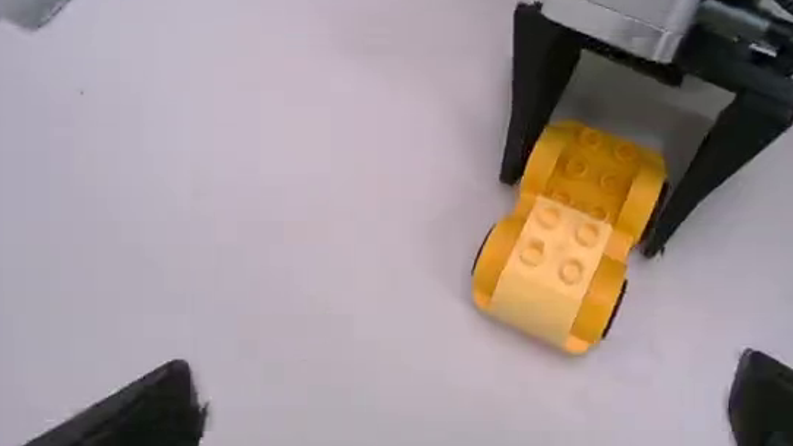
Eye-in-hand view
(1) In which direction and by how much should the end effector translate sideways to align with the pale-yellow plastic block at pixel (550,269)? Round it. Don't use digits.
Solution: Three centimetres to the right
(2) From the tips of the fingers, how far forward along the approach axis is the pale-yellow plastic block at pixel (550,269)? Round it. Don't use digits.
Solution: Eleven centimetres
